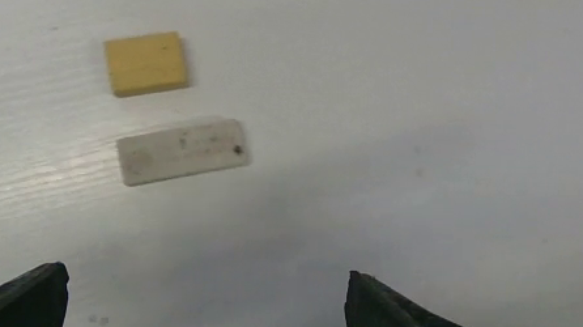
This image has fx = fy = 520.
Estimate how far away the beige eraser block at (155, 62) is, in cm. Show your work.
Physical span ≈ 3.2 cm
Endpoints: (109, 69), (184, 58)
Span in the image = √((184 - 109)² + (69 - 58)²) = 76 px
Distance = focal length · physical span / span in the image = 520 · 3.2 / 76 = 21.9 cm
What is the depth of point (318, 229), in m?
0.239
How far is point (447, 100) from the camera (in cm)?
24.1
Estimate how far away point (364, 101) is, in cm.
23.7
